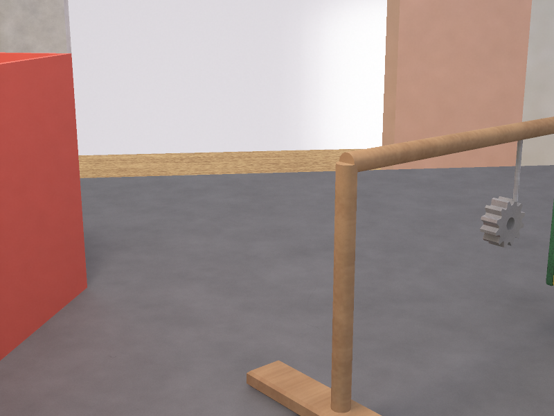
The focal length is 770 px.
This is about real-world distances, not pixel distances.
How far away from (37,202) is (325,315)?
262 millimetres

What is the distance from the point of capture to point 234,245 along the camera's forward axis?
86.6cm

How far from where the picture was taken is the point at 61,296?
68.7 centimetres

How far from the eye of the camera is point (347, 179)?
0.453 meters

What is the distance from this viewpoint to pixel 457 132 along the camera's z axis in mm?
2519

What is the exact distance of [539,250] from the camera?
2.788 feet

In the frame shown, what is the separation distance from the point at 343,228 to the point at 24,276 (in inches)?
11.55

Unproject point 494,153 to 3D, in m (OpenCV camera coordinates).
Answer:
(0.717, -0.179, 2.554)

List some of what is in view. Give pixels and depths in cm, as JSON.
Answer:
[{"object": "gear", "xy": [502, 222], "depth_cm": 57.7}]

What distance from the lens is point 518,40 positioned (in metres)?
2.466

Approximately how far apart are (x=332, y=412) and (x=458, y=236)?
453 millimetres

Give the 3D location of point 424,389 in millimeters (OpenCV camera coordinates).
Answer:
(104, 128, 547)

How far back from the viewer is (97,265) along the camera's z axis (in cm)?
80.3

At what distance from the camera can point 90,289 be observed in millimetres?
736

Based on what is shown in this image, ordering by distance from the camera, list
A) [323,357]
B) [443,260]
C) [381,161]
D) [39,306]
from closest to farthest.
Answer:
[381,161], [323,357], [39,306], [443,260]

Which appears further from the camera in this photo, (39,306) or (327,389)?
(39,306)

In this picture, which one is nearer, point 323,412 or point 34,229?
point 323,412

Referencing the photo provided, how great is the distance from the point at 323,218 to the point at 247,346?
383 mm
